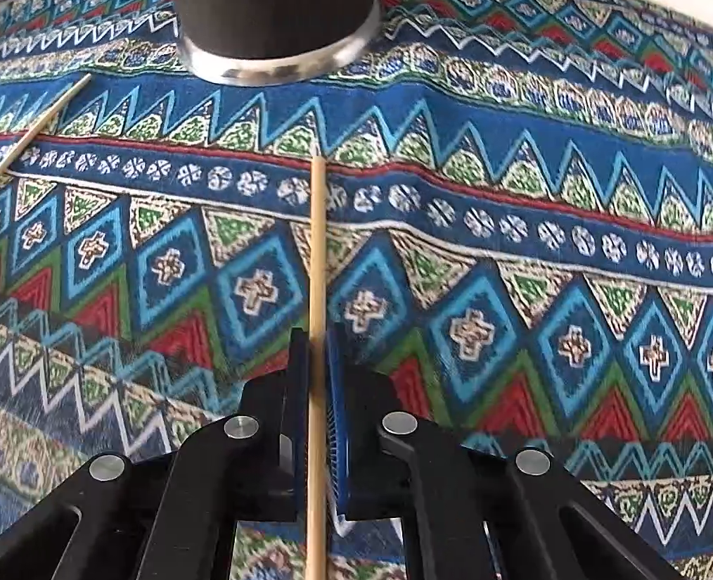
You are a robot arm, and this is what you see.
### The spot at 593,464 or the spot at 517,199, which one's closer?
The spot at 593,464.

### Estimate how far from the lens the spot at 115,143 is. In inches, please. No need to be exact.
7 inches.

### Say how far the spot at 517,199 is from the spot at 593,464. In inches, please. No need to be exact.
4 inches.

